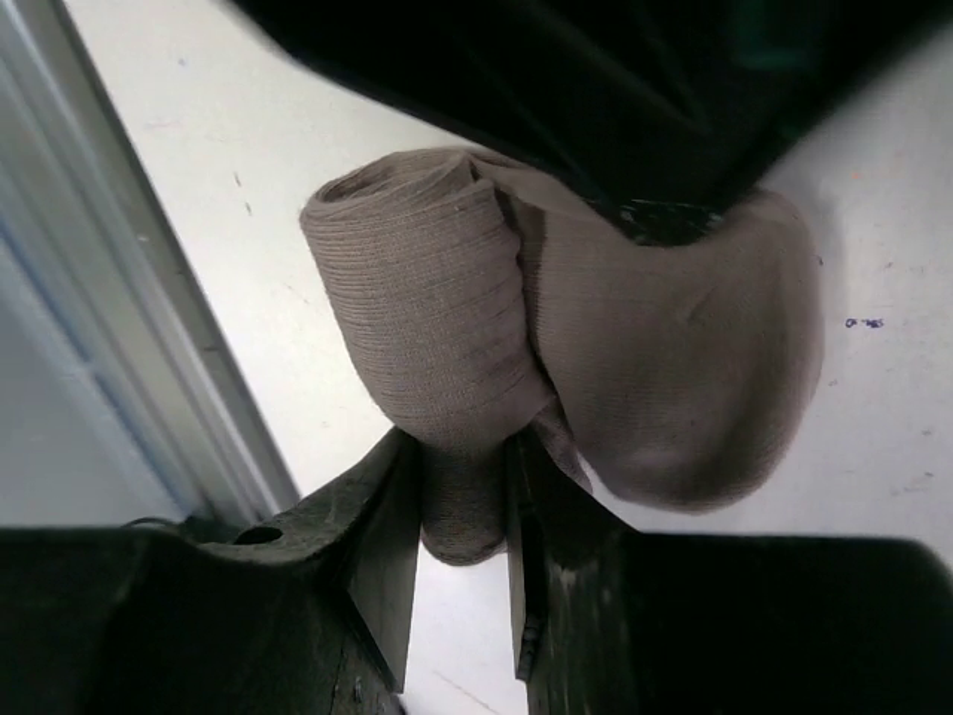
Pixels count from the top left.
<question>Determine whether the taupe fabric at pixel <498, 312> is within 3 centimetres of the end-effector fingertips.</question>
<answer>no</answer>
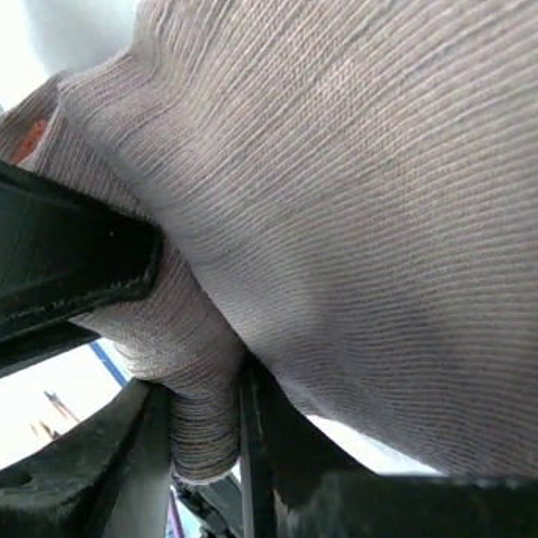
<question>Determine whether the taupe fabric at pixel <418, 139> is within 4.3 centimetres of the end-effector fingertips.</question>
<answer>no</answer>
